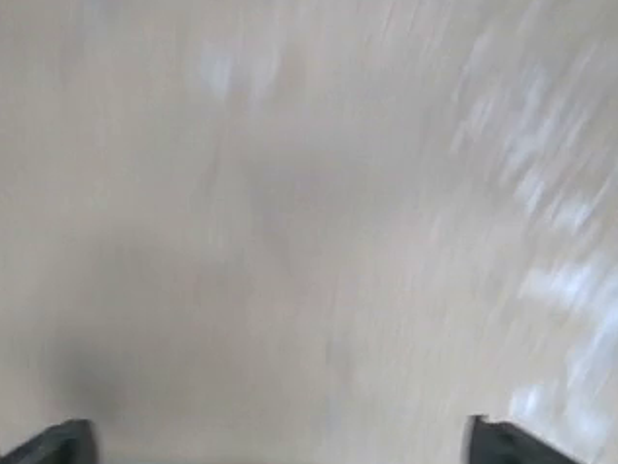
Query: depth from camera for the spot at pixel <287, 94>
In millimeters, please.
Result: 300 mm
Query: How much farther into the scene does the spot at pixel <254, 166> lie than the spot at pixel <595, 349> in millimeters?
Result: 67 mm
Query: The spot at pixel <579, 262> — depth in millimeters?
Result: 244 mm
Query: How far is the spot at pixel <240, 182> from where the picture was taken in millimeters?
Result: 313 mm
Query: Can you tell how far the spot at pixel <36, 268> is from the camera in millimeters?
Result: 378 mm
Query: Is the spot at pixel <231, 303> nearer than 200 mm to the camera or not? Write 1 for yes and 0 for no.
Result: 0
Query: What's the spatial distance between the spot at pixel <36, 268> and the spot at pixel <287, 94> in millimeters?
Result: 153 mm
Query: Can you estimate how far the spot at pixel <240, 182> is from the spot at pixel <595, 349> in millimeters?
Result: 138 mm
